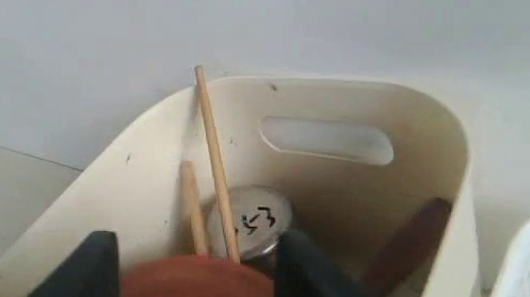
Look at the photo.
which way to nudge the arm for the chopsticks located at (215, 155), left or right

The chopsticks located at (215, 155)? right.

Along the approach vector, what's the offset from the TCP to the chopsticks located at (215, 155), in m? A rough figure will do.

That'd be 0.16m.

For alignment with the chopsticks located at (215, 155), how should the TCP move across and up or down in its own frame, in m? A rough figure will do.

Move the gripper 0.01m to the right and 0.04m down.

